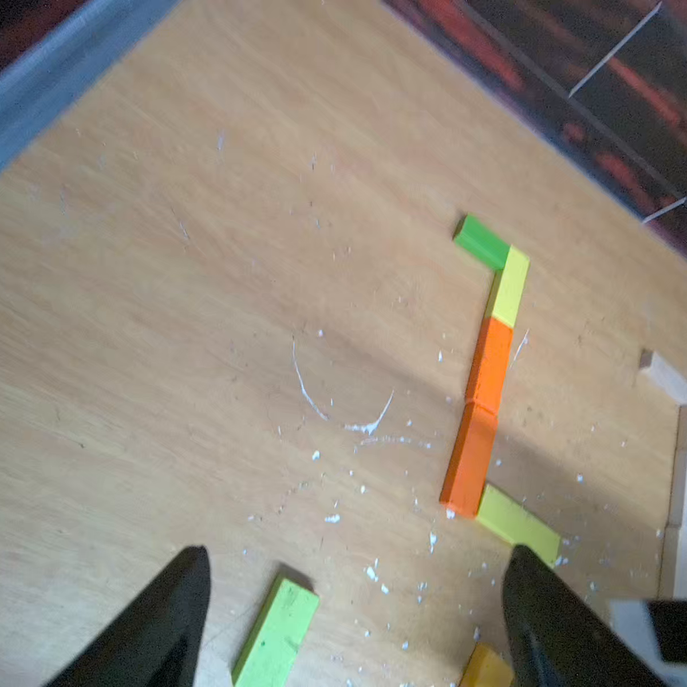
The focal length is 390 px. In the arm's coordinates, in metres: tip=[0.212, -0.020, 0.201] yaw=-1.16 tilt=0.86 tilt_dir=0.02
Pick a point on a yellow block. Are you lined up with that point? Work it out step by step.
Yellow block: at (520, 523)
Going straight down, the gripper lands at: (235, 510)
Offset right in the image ≈ 0.243 m
Offset up in the image ≈ -0.018 m
Image right, in the arm's axes = (cos(yaw), sin(yaw)) = (cos(-1.16), sin(-1.16)) = (0.399, -0.917)
Image up, in the arm's axes = (-sin(yaw), cos(yaw)) = (0.917, 0.399)
Move = offset right × image right + offset up × image up = 0.243 × (0.399, -0.917) + (-0.018) × (0.917, 0.399) = (0.080, -0.230) m
Target = tip + move = (0.212, -0.020) + (0.080, -0.230) = (0.292, -0.250) m
Distance to move = √(0.080² + (-0.230)²) = 0.244 m
Lined up (within 0.02 m)? 0.244 ≥ 0.02, so no
